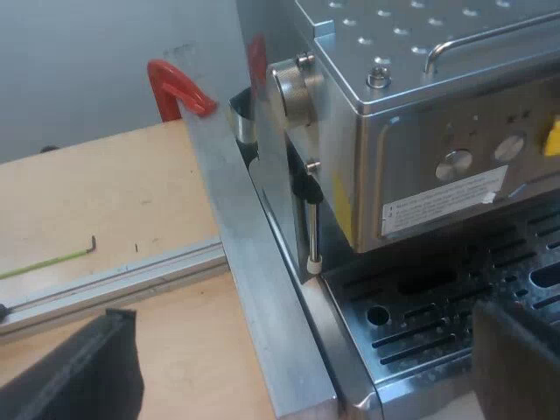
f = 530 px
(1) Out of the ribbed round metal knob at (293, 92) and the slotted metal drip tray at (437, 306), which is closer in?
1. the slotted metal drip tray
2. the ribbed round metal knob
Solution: 2. the ribbed round metal knob
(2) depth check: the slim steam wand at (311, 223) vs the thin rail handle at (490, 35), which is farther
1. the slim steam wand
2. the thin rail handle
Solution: 1. the slim steam wand
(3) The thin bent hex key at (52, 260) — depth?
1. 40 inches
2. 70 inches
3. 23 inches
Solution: 3. 23 inches
